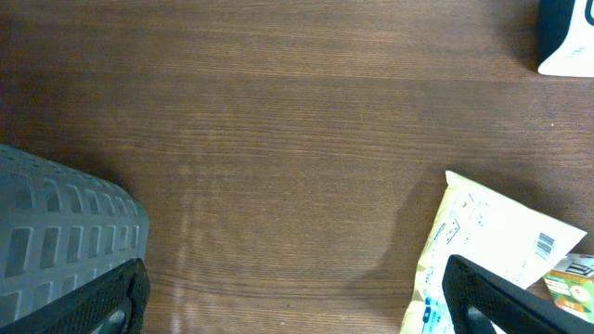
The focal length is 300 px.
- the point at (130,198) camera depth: 339 mm
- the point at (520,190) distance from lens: 354 mm
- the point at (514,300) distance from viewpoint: 68 mm
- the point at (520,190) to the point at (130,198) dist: 453 mm
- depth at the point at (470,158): 362 mm
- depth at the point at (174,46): 399 mm
